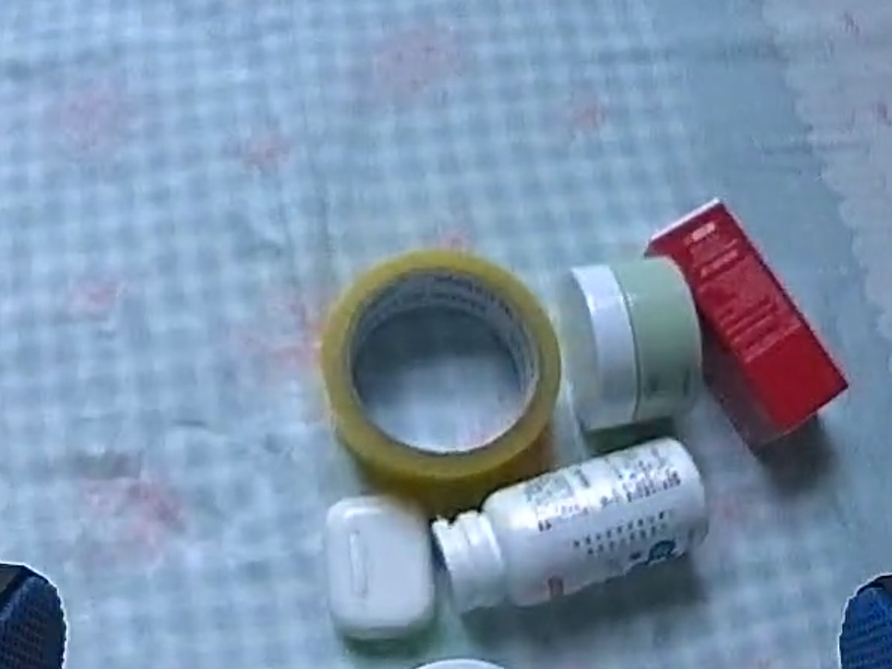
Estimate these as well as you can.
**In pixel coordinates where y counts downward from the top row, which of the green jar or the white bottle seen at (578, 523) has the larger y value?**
The white bottle.

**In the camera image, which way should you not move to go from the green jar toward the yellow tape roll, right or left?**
Right.

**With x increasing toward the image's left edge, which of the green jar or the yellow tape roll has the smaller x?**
The green jar.

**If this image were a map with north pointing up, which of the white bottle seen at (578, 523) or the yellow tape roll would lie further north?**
The yellow tape roll.

